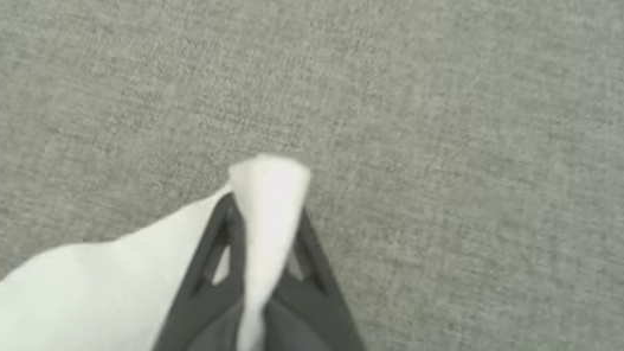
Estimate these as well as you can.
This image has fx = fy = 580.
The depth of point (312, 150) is fourteen centimetres.
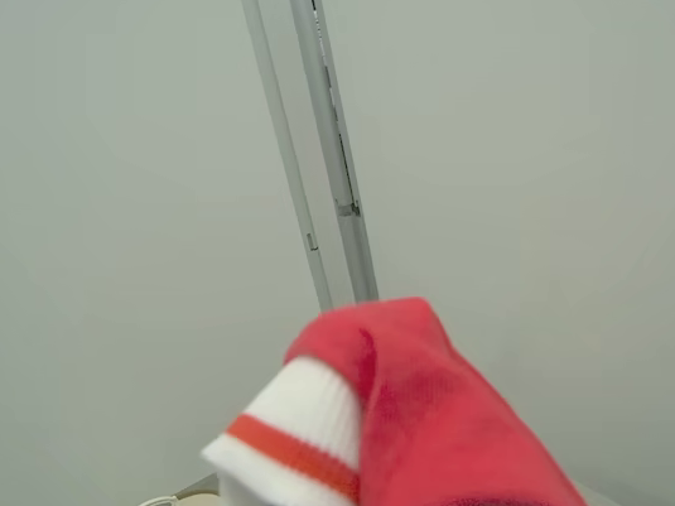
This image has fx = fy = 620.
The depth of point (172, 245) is eighty-eight centimetres.
